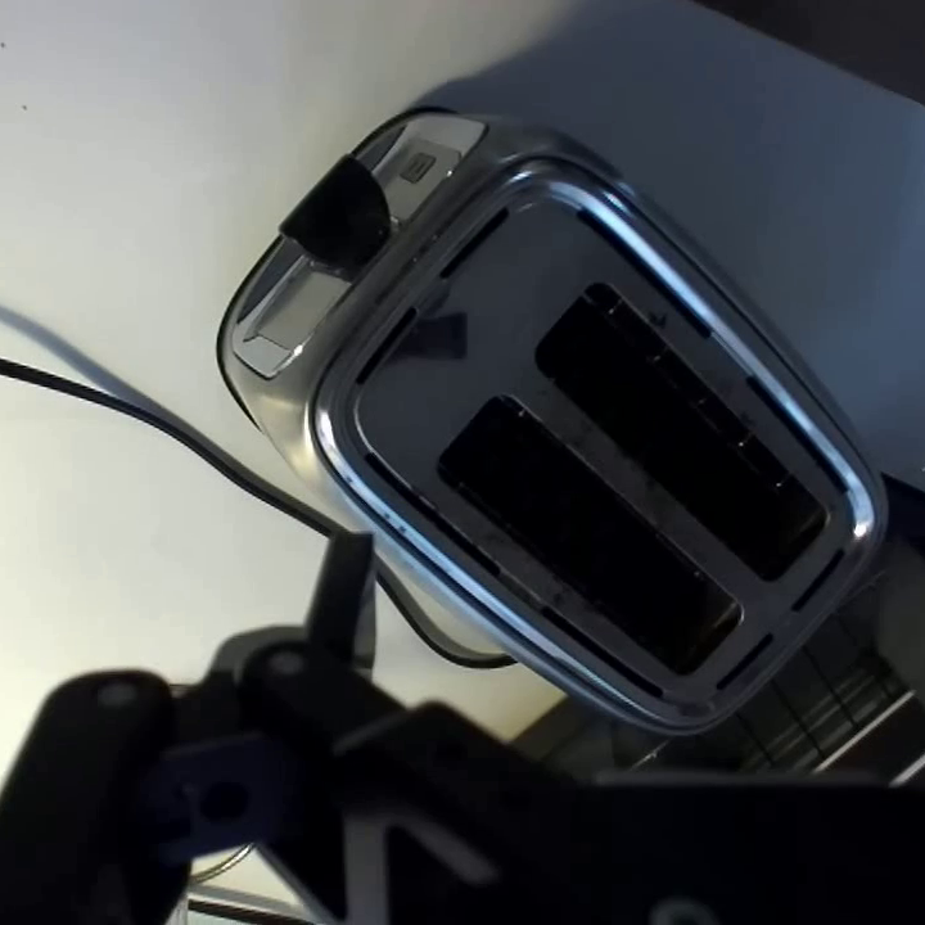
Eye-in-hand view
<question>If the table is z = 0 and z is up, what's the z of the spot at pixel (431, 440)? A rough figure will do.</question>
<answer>17 cm</answer>
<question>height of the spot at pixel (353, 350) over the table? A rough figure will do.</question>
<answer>17 cm</answer>
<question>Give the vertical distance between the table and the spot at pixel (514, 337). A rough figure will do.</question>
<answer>17 cm</answer>
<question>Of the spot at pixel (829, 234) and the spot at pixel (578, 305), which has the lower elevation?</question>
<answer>the spot at pixel (829, 234)</answer>
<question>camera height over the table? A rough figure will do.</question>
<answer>47 cm</answer>
